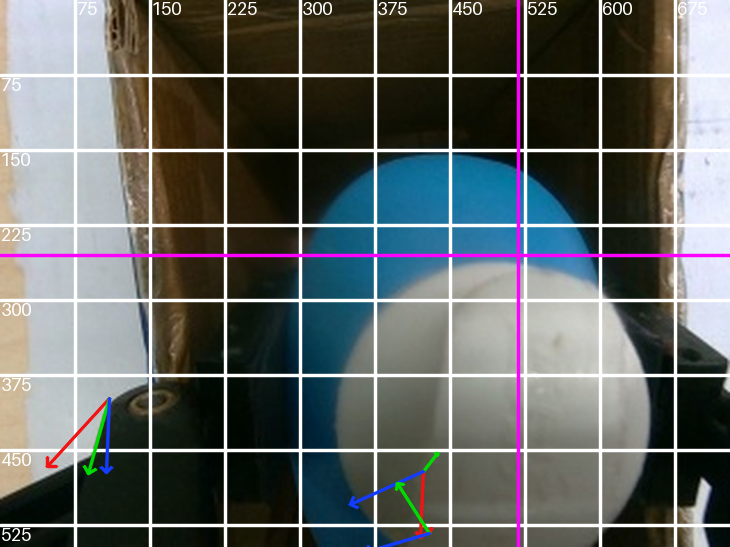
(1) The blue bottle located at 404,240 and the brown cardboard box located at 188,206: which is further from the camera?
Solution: the brown cardboard box
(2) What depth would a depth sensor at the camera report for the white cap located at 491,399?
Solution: 2.2 inches
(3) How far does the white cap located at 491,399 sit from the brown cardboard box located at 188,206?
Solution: 3.0 inches
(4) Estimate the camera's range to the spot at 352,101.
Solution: 6.7 inches
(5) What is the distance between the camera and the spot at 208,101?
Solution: 5.0 inches
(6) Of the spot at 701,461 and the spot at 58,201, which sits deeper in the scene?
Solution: the spot at 58,201
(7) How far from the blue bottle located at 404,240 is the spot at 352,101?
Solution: 4.4 inches
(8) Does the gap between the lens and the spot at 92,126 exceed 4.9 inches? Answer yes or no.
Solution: yes
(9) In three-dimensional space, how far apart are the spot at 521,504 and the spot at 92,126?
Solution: 10.8 inches
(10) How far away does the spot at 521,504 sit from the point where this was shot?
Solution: 2.2 inches
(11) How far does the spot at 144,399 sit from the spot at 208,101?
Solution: 3.3 inches
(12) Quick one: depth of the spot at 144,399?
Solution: 2.8 inches
